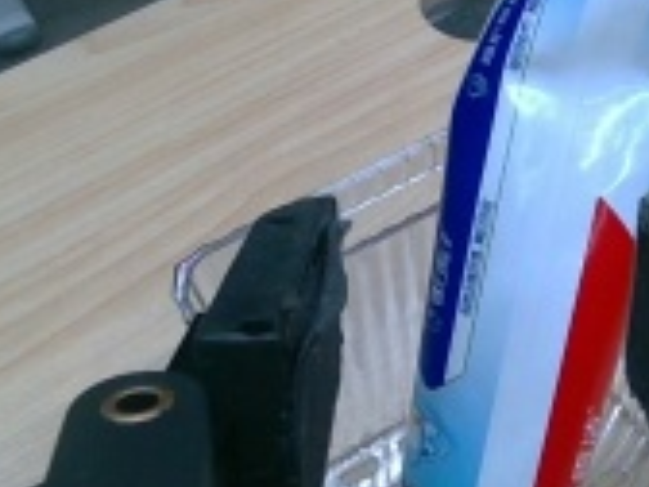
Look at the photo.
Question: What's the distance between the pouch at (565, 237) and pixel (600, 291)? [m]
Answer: 0.013m.

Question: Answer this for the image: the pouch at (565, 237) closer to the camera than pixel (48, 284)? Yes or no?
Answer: Yes.

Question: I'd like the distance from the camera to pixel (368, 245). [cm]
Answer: 18.0cm.

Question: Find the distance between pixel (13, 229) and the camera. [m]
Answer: 0.308m.

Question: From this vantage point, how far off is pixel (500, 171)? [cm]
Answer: 15.3cm.

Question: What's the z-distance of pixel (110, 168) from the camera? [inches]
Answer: 12.6in.

